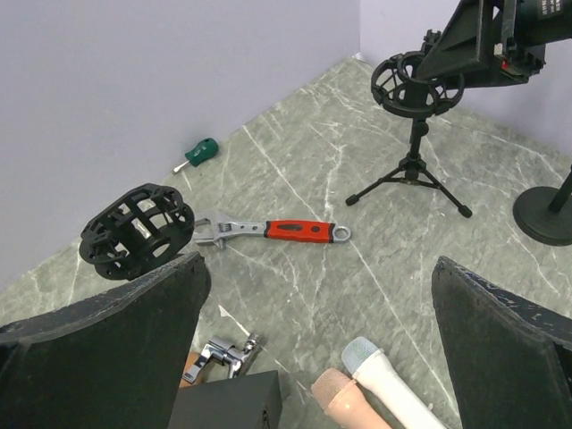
1. Relative to the hand, does the small tripod stand seen at (x=415, y=98) fall on the left or right? Answer in a sentence.
For alignment with the small tripod stand seen at (x=415, y=98), the direction of travel is right.
2. Test item: indicate whether the red-handled adjustable wrench seen at (x=310, y=231) is located left or right of the gripper. Answer in a sentence.
Relative to my fingers, the red-handled adjustable wrench seen at (x=310, y=231) is on my left.
3. How far apart sideways are the gripper tips and the microphone seen at (x=370, y=368), and in what direction? Answer in a sentence.
I need to move sideways to line up with the microphone seen at (x=370, y=368), and the move is 1.9 in to the right.
